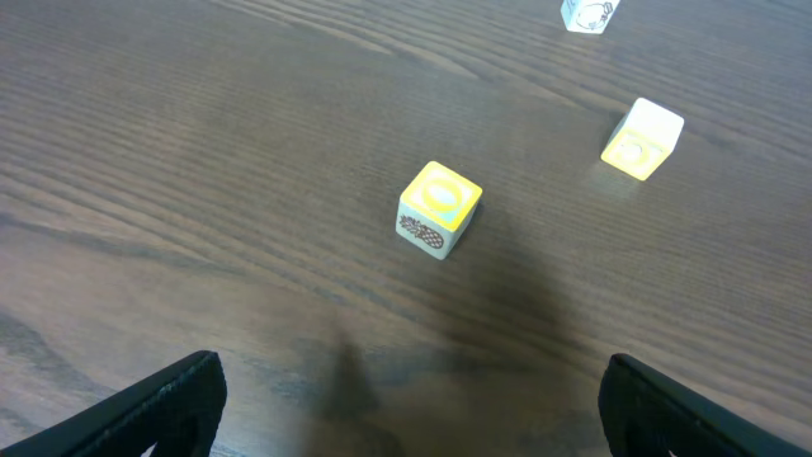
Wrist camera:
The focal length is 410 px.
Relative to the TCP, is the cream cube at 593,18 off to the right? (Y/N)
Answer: Y.
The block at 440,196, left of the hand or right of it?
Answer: Easy: right.
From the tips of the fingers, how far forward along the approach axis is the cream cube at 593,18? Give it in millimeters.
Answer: 282 mm.
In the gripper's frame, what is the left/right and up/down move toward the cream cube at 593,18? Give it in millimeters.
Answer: Shift 141 mm right and 79 mm up.
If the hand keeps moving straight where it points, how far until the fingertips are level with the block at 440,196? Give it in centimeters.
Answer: Around 10.8 cm to go.
